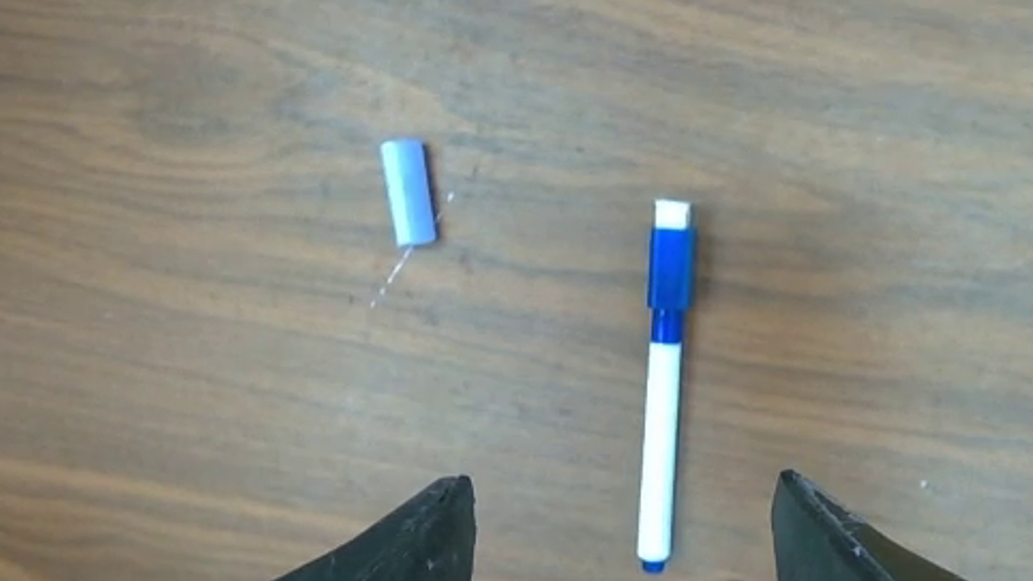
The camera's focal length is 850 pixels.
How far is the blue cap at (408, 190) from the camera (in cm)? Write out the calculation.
Actual size ~ 3.0 cm
Opposite edges: (400, 140), (417, 244)
Size in pixels = sqrt((417 - 400)**2 + (244 - 140)**2) = 105 px
Distance from the camera = focal length * actual size / size in pixels = 850 * 3.0 / 105 = 24.3 cm
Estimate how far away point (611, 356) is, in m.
0.256
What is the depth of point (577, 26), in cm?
23.9
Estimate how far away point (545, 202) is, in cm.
25.1
